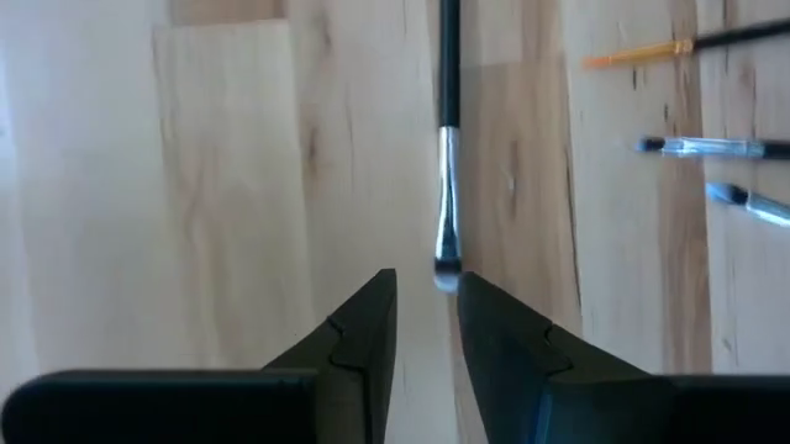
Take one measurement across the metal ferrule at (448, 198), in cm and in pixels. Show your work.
Actual size ≈ 4.1 cm
Opposite edges: (448, 127), (448, 258)
Size in pixels = 258 - 127 = 131 px
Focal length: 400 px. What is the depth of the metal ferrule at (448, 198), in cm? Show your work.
Distance from the camera = focal length × actual size / size in pixels = 400 × 4.1 / 131 = 12.5 cm
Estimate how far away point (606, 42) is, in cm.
12.6
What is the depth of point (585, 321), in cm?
13.0
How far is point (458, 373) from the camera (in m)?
0.130
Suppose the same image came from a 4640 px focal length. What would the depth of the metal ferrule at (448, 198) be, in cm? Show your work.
Distance from the camera = focal length × actual size / size in pixels = 4640 × 4.1 / 131 = 145.2 cm
